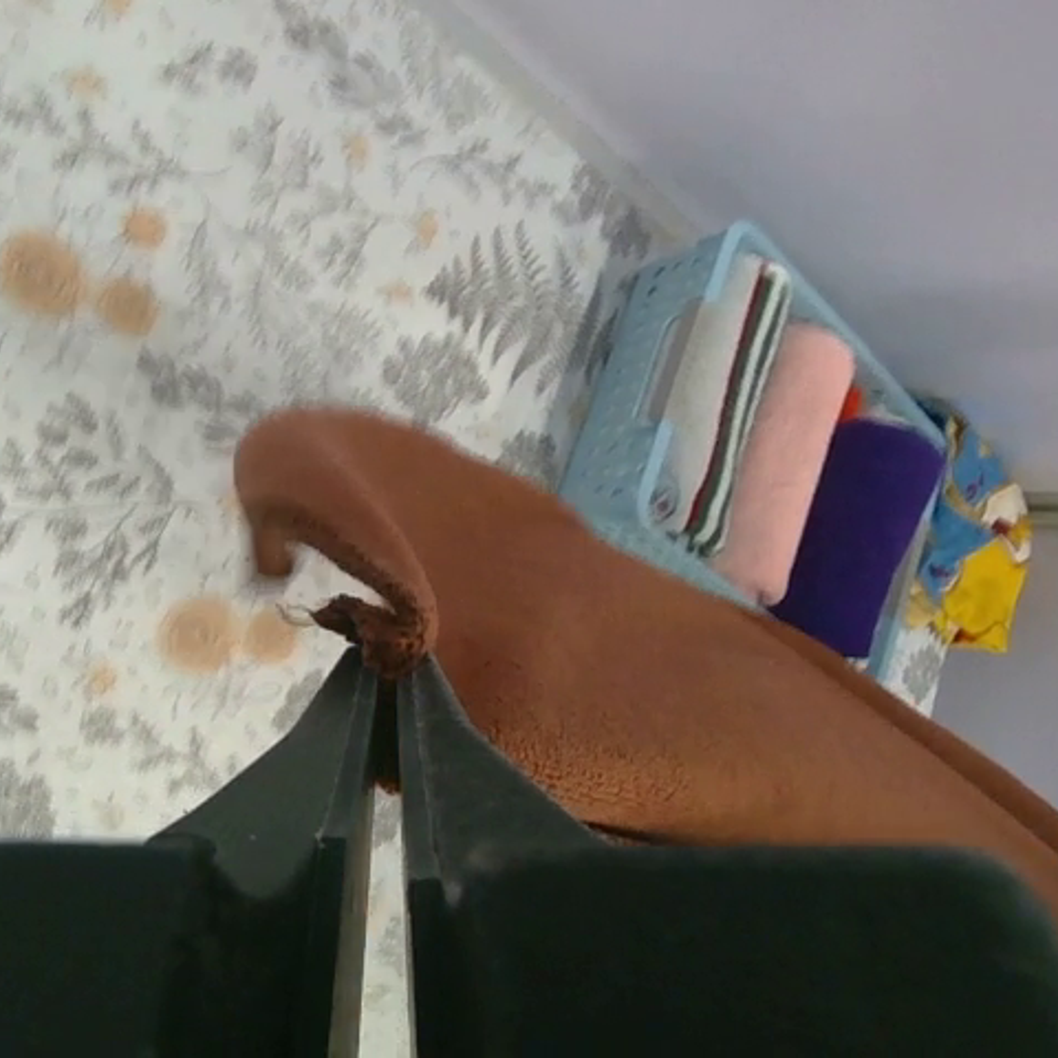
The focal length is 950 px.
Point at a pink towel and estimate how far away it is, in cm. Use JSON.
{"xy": [805, 395], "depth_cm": 61.8}
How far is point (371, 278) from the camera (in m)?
0.523
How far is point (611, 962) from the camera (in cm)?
3.1
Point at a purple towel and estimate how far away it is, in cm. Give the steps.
Position in the image: (882, 472)
Edge pixels: (809, 514), (906, 554)
Size in the image = sqrt((906 - 809)^2 + (554 - 514)^2) = 105 px
Actual size: about 6.9 cm
Depth = focal length * actual size / size in the image = 950 * 6.9 / 105 = 62.4 cm
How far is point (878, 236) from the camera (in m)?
0.628
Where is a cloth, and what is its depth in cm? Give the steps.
Position in the image: (973, 567)
Edge pixels: (964, 647), (978, 432)
Size in the image = sqrt((978 - 964)^2 + (647 - 432)^2) = 215 px
Actual size: about 20.5 cm
Depth = focal length * actual size / size in the image = 950 * 20.5 / 215 = 90.6 cm
